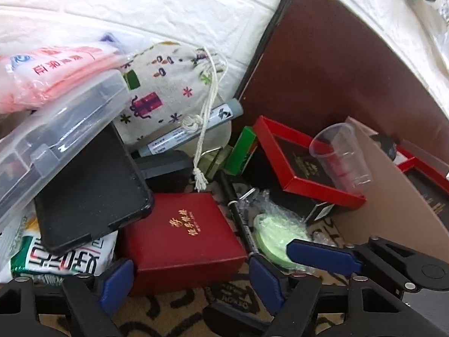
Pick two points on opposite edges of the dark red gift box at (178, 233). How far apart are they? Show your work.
Actual size ≈ 7.3 cm
Edges: (172, 193), (187, 288)
Size in the image = sqrt((187 - 172)^2 + (288 - 193)^2) = 96 px
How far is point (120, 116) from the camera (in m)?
0.216
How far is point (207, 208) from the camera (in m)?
0.219
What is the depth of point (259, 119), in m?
0.305
